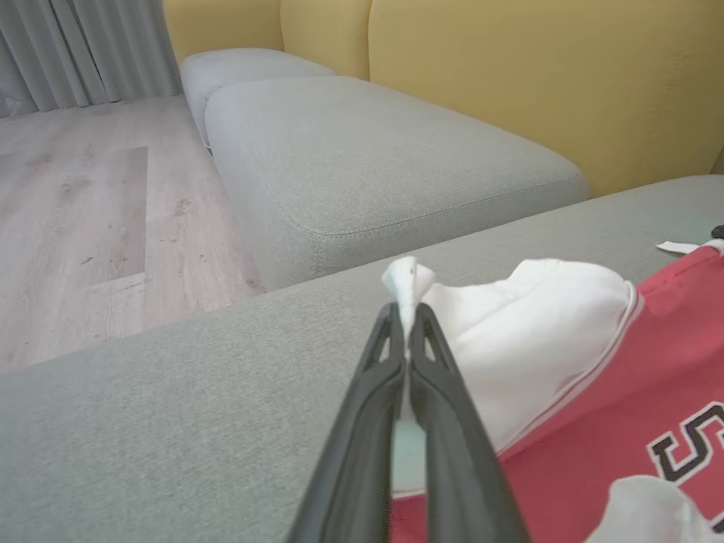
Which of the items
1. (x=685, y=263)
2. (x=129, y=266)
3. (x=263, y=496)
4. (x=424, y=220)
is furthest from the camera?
(x=129, y=266)

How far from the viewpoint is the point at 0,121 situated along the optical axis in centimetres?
258.8

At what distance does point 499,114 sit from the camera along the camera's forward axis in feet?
2.794

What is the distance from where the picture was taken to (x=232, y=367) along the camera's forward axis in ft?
0.833

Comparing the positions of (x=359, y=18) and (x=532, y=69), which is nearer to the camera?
(x=532, y=69)

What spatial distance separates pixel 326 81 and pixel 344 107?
40.7 centimetres

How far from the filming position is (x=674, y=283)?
0.783 feet

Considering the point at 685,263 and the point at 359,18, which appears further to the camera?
the point at 359,18

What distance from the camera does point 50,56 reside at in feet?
8.635

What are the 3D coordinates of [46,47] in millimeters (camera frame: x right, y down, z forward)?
(-2078, -1476, 2599)

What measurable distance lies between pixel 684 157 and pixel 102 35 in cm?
345.4

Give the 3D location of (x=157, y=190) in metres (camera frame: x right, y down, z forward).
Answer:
(-0.764, -0.303, 1.477)

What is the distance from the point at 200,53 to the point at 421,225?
2349mm

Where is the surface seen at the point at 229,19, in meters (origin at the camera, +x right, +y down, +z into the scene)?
(-0.752, -1.445, 2.220)

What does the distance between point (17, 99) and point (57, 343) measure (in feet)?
9.254

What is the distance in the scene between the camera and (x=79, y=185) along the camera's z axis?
1.566 meters

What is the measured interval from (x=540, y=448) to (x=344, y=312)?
16.6 cm

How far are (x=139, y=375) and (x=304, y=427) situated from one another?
0.131 m

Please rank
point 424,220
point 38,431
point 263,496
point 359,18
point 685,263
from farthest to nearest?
point 359,18 → point 424,220 → point 685,263 → point 38,431 → point 263,496

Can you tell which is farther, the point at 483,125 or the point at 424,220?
the point at 483,125

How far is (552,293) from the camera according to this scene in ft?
0.412

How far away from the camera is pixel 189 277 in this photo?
99.8cm

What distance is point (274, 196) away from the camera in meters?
0.580
